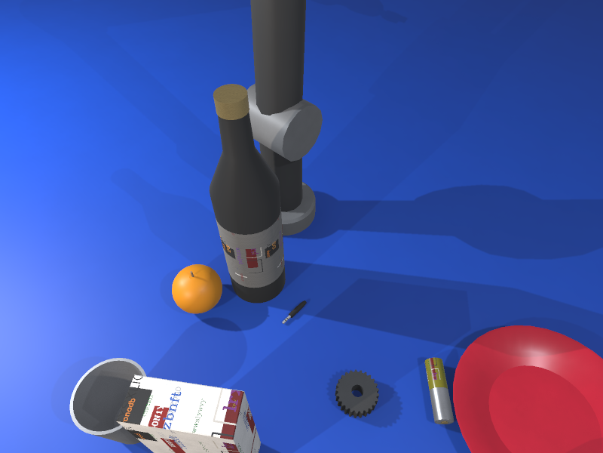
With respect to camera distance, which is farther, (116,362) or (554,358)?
(554,358)

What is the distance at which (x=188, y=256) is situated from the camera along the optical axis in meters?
0.63

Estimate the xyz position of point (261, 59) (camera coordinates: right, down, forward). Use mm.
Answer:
(-43, -181, 463)

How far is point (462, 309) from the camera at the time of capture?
57.4 centimetres

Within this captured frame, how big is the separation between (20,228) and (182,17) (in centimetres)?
72.8

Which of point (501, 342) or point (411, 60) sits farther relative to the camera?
point (411, 60)

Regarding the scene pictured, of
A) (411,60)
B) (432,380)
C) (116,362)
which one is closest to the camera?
(116,362)

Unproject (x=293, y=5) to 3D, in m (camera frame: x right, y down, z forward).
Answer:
(-0.008, -0.217, 0.420)

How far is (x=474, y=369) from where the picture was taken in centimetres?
50.7

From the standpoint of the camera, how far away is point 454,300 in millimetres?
583

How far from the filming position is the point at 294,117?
1.631 ft

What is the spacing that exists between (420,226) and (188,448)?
45.3 cm

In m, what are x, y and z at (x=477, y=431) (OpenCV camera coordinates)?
(0.192, 0.223, 0.464)

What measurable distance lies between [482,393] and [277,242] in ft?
0.97

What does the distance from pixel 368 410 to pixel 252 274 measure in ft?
0.68

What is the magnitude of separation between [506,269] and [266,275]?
349 millimetres

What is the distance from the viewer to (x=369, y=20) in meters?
1.11

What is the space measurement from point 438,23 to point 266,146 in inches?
31.65

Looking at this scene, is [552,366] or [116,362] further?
[552,366]

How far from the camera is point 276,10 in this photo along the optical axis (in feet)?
1.37

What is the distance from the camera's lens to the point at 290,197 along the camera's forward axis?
62.0 cm

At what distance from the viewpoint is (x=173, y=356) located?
1.752ft

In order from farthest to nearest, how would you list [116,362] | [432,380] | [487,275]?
[487,275] → [432,380] → [116,362]
